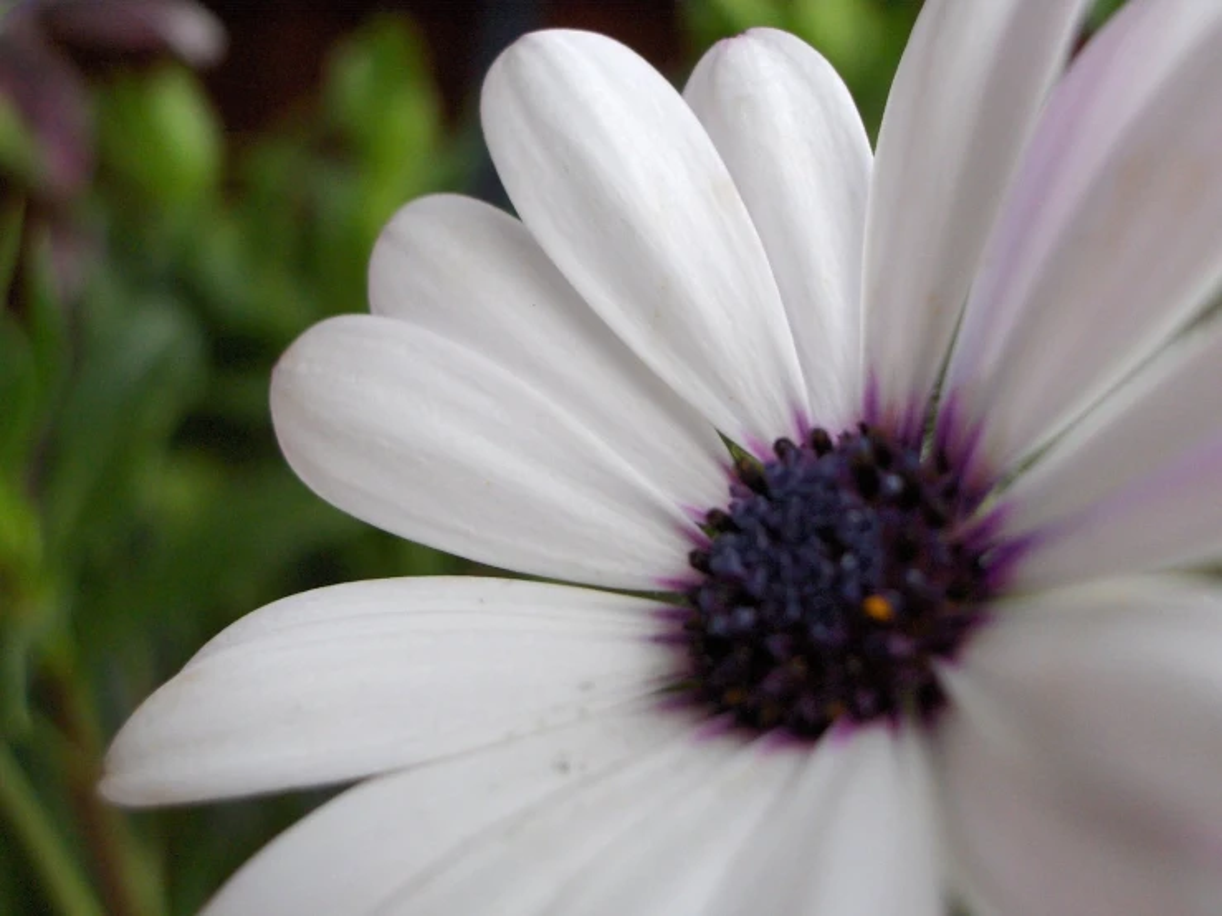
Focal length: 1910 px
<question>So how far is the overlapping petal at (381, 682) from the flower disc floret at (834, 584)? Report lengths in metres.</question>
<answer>That's roughly 0.020 m.</answer>
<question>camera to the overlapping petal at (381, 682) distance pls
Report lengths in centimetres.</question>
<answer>Depth: 6.6 cm.</answer>
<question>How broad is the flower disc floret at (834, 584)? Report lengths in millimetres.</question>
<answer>Somewhere near 11 mm.</answer>
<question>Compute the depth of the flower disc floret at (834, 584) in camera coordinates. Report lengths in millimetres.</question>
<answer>Depth: 76 mm.</answer>
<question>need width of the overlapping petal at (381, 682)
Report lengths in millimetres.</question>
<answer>My estimate is 6 mm.</answer>
